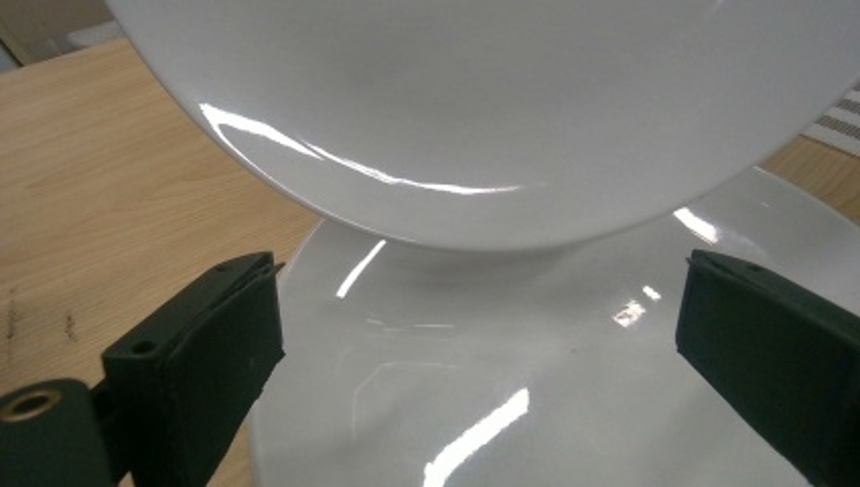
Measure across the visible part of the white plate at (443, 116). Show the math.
Real span ≈ 17.0 cm
Edge pixels: (201, 124), (804, 124)
Apparent span = 804 − 201 = 603 px
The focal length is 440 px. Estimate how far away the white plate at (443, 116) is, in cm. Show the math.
Depth = focal length × real span / apparent span = 440 × 17.0 / 603 = 12.4 cm
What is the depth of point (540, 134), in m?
0.13
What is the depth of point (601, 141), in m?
0.13
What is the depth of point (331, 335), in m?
0.15
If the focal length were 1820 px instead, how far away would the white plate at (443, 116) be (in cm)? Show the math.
Depth = focal length × real span / apparent span = 1820 × 17.0 / 603 = 51.3 cm
